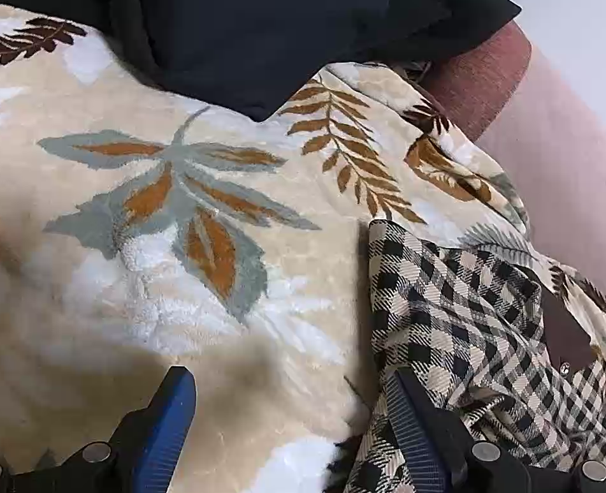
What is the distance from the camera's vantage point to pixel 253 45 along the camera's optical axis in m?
0.264

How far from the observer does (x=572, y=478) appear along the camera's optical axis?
0.200 feet

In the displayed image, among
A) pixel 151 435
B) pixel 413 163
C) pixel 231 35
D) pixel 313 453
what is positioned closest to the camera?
pixel 151 435

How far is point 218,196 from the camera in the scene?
0.724 ft

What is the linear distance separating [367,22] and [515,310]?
11.69 inches

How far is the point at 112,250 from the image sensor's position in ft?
0.555

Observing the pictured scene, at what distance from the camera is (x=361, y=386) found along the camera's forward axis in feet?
0.698

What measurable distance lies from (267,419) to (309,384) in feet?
0.117

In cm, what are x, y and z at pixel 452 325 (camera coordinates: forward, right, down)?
(23.3, 9.4, 4.9)

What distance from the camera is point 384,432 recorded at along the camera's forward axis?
0.178 metres

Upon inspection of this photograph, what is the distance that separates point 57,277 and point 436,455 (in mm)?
161

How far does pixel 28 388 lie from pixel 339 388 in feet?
0.503

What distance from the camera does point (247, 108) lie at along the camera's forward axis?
286mm

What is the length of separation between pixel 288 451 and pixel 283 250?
112 millimetres

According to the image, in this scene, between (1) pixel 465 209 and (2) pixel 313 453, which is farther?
(1) pixel 465 209

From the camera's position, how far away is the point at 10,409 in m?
0.111

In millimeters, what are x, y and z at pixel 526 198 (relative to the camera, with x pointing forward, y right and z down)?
(520, 333, -76)

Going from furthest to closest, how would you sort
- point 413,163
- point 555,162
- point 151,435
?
point 555,162 > point 413,163 > point 151,435

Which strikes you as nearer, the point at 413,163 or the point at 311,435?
the point at 311,435

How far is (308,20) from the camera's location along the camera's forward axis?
28.1cm

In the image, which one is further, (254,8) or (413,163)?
(413,163)

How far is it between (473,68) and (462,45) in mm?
36

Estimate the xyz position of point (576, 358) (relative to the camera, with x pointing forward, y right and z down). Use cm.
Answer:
(32.8, 28.8, 11.1)
